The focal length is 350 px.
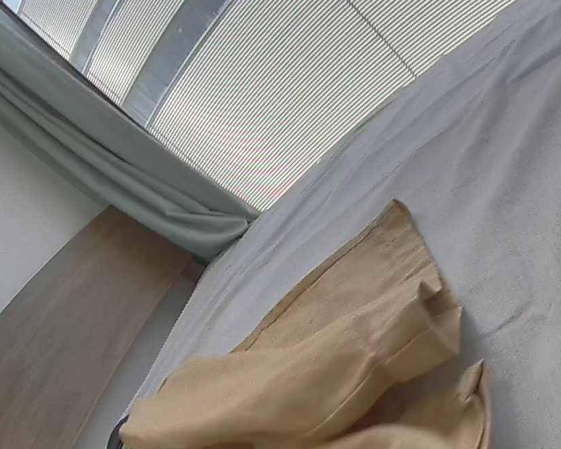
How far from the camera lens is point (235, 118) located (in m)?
1.277

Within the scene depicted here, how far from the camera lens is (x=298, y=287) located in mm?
350

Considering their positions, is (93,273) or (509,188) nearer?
(509,188)

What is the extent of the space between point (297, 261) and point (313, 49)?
2.910ft

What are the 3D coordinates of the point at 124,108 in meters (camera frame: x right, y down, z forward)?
(-0.599, -0.445, 1.364)

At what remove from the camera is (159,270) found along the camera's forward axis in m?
1.371

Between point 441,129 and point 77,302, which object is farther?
point 77,302

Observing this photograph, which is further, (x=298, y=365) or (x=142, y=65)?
(x=142, y=65)

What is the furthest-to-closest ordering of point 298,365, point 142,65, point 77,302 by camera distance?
point 142,65 > point 77,302 > point 298,365

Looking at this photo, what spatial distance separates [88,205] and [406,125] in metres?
1.288

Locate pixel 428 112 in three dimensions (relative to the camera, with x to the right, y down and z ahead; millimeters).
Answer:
(203, -171, 484)

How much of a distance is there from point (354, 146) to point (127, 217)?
1015mm

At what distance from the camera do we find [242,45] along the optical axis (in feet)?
3.789

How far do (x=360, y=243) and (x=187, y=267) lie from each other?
1.245 metres

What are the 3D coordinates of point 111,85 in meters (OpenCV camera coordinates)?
(-0.653, -0.531, 1.346)

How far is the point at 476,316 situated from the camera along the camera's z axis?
0.136 m

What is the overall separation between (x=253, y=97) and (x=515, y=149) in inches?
43.81

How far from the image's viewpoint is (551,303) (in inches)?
4.16

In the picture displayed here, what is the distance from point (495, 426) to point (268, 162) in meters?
1.271

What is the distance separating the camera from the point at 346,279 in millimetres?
277

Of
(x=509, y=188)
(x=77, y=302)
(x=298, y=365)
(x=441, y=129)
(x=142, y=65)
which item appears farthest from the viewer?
(x=142, y=65)

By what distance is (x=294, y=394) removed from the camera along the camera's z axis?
0.128 m

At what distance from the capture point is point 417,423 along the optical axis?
112 millimetres
